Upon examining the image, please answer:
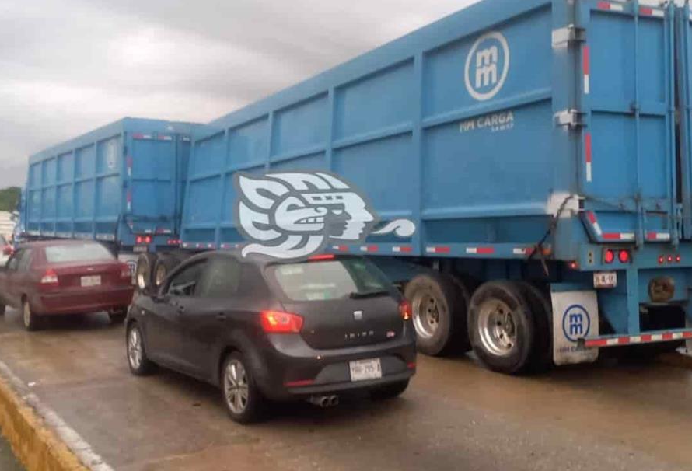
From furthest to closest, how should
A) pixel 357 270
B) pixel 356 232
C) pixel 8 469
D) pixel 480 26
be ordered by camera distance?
pixel 356 232 > pixel 480 26 > pixel 357 270 > pixel 8 469

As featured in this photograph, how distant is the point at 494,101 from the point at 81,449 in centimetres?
523

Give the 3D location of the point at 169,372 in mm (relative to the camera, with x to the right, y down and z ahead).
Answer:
(-1872, 1451, 8225)

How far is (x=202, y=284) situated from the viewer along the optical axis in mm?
6995

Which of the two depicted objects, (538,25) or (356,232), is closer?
(538,25)

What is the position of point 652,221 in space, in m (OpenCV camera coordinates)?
(2.95, -0.13, 7.58)

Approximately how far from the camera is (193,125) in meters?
16.9

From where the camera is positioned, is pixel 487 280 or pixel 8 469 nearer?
pixel 8 469

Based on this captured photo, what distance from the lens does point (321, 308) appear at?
6022 mm

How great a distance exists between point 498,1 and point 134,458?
560 cm

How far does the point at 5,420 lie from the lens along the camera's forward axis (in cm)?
591

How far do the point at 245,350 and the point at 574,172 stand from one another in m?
3.44

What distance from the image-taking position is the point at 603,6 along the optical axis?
23.9 feet

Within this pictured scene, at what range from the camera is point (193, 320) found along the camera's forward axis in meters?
6.81

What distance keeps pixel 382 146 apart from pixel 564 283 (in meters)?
3.25

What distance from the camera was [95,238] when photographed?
18.5m

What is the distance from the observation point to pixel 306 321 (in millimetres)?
5908

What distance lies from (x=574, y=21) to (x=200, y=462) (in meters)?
5.02

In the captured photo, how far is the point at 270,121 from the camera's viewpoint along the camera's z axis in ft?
41.3

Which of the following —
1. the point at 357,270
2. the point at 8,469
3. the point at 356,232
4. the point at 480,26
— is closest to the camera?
the point at 8,469

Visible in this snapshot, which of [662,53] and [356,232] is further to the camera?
[356,232]

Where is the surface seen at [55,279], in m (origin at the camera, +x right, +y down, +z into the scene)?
(-4.23, 0.64, 11.23)

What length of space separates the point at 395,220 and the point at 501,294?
2231 mm
